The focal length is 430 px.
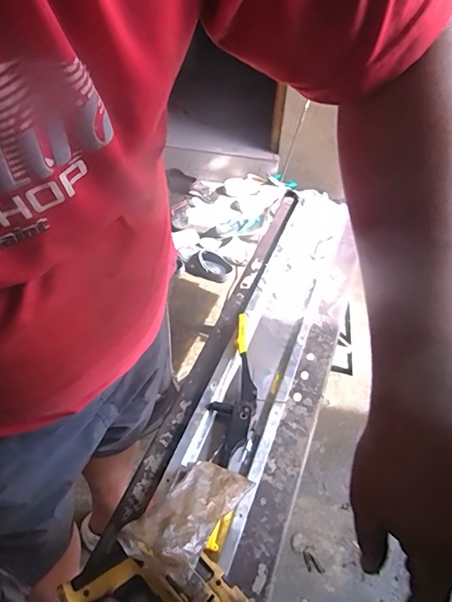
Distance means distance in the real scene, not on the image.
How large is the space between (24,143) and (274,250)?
0.947m

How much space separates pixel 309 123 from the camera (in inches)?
72.64

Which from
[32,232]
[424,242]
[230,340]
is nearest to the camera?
[32,232]

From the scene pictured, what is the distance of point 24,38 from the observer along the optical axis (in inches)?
6.42

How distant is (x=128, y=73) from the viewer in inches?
7.97

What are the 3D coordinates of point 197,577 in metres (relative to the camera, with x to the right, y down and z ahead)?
(-0.039, 0.381, 0.588)

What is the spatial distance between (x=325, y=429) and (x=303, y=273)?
1.832 feet

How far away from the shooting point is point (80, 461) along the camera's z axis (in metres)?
0.605

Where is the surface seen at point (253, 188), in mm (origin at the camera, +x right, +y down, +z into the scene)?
(124, -516, 1950)

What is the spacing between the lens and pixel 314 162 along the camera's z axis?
6.285 feet

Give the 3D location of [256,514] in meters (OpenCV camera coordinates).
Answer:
(0.050, 0.355, 0.708)

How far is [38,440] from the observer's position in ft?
1.669

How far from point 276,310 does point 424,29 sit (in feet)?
2.616

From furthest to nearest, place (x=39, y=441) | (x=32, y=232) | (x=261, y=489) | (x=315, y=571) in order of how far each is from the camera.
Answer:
(x=315, y=571) > (x=261, y=489) > (x=39, y=441) > (x=32, y=232)

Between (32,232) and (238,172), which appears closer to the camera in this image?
(32,232)

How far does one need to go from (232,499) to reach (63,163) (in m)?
0.581

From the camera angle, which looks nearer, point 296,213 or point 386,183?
point 386,183

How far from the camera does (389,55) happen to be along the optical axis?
0.239m

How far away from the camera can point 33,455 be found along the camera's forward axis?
0.510 m

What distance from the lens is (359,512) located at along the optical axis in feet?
1.043

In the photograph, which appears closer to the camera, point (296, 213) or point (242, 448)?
point (242, 448)

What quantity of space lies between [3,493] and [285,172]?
5.609ft

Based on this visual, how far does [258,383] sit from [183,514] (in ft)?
1.047
